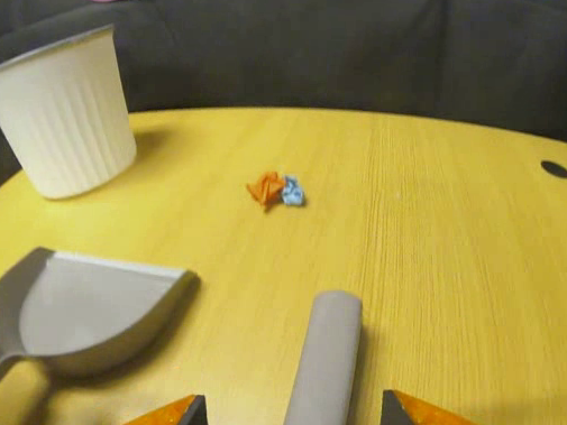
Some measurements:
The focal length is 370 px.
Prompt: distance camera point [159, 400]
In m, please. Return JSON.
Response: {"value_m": 0.199}

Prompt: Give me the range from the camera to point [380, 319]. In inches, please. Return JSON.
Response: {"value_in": 9.6}

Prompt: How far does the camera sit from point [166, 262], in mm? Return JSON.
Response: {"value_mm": 313}

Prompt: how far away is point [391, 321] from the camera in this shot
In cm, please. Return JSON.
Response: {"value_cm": 24.3}

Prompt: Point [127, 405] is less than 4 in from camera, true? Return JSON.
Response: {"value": false}

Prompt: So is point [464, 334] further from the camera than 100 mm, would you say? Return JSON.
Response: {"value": true}

